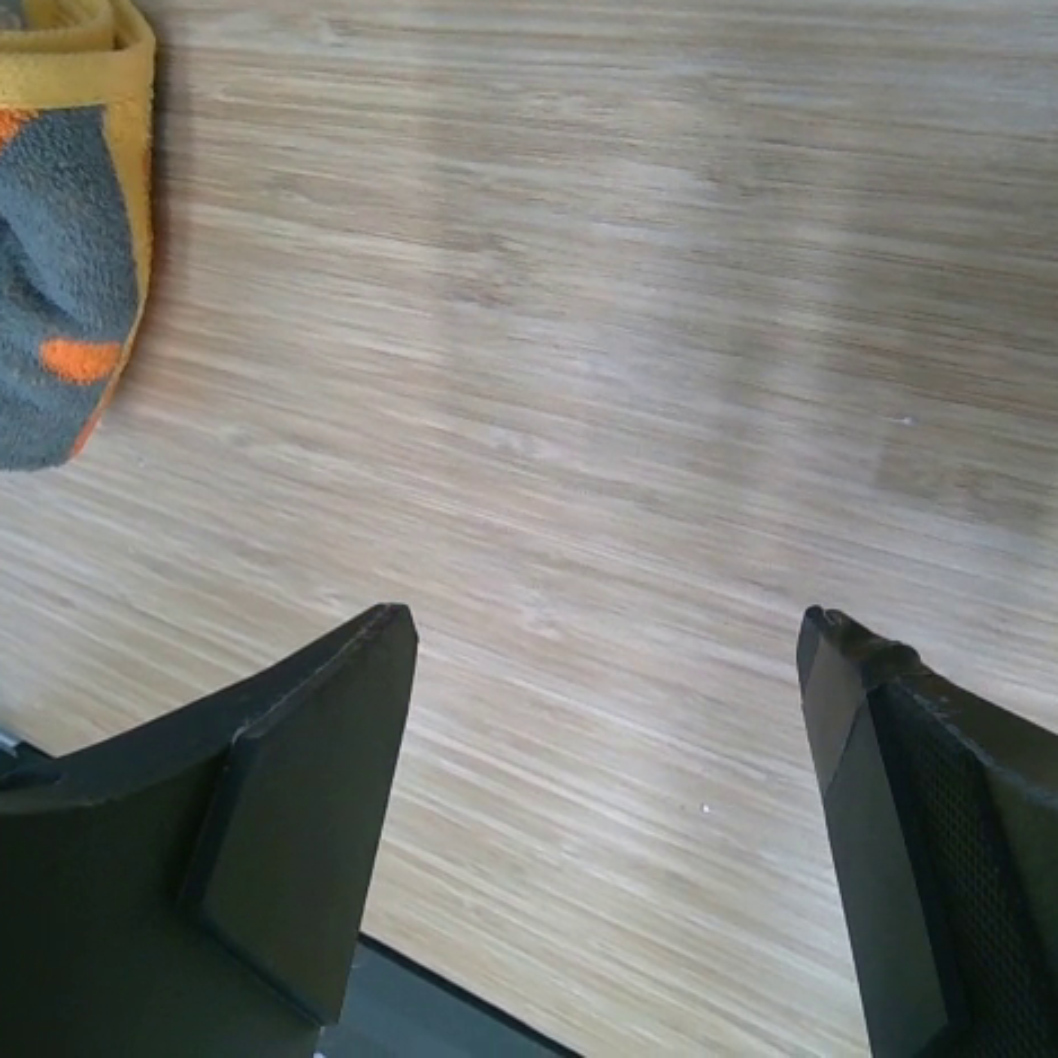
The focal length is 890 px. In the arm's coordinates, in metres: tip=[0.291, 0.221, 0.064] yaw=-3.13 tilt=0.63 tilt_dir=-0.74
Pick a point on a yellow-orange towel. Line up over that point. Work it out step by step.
Yellow-orange towel: pixel (12, 341)
Where the gripper would land: (718, 507)
Gap right in the image ≈ -0.175 m
Gap up in the image ≈ 0.024 m
Image right, in the arm's axes = (cos(yaw), sin(yaw)) = (cos(-3.13), sin(-3.13)) = (-1.000, -0.012)
Image up, in the arm's axes = (-sin(yaw), cos(yaw)) = (0.012, -1.000)
Move = gap right × image right + gap up × image up = -0.175 × (-1.000, -0.012) + 0.024 × (0.012, -1.000) = (0.175, -0.022) m
New position = tip + move = (0.291, 0.221) + (0.175, -0.022) = (0.466, 0.199) m
Distance to move = √(0.175² + (-0.022)²) = 0.176 m
Already lined up (within 0.02 m)? 0.176 ≥ 0.02, so no
